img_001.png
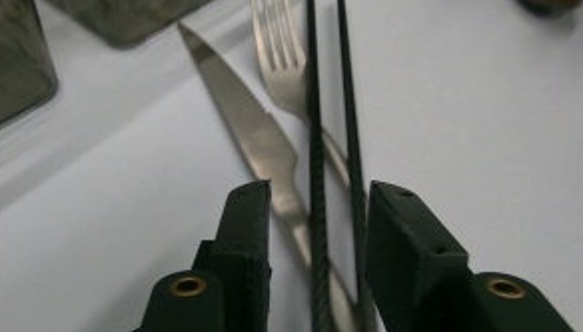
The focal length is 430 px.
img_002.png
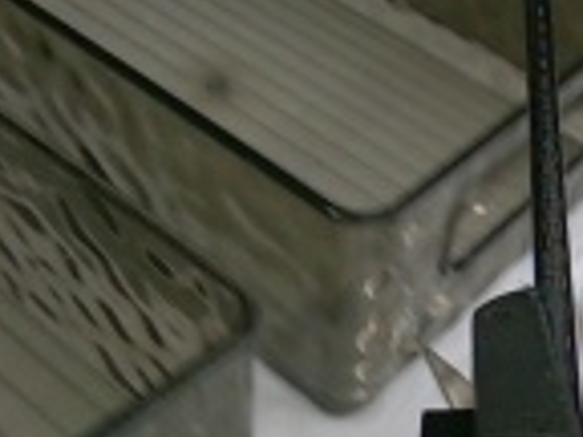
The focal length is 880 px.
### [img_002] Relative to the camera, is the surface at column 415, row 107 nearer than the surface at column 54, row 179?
no

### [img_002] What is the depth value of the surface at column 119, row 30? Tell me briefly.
361 mm or so.

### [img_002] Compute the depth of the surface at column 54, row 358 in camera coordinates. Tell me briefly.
Maybe 252 mm.

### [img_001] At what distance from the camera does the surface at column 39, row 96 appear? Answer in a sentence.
It's 172 mm away.

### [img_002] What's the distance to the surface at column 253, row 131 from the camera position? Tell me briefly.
Maybe 322 mm.

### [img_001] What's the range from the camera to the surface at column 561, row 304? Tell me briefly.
About 165 mm.

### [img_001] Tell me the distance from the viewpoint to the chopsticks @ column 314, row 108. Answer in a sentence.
The depth is 198 mm.

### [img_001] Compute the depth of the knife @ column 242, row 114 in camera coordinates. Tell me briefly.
Close to 190 mm.

